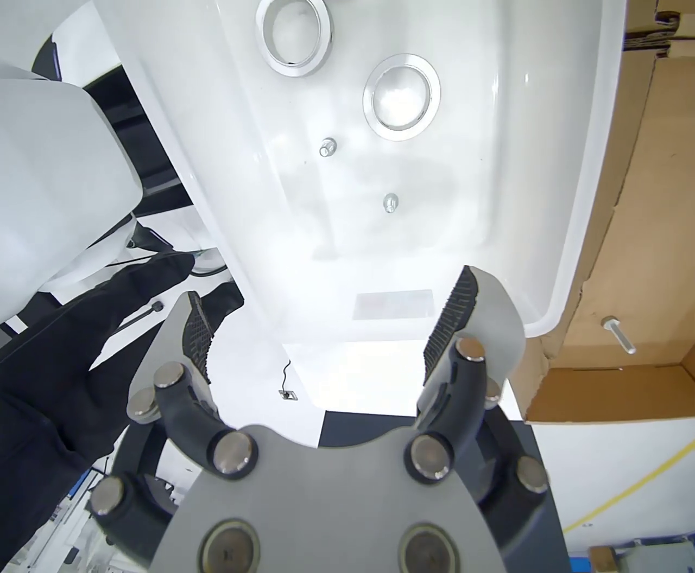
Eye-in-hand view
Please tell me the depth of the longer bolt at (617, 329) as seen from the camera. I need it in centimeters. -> The estimated depth of the longer bolt at (617, 329) from the camera is 23.7 centimeters.
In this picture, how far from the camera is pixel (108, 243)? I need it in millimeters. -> The depth of pixel (108, 243) is 303 millimeters.
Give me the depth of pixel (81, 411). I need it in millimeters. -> Seen from the camera, pixel (81, 411) lies at a depth of 584 millimeters.
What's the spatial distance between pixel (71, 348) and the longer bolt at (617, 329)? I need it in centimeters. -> The Euclidean distance from pixel (71, 348) to the longer bolt at (617, 329) measures 102.7 centimeters.
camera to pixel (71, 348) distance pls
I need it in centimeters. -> Looking through the camera, pixel (71, 348) is about 62.9 centimeters away.
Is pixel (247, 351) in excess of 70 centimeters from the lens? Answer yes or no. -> Yes.
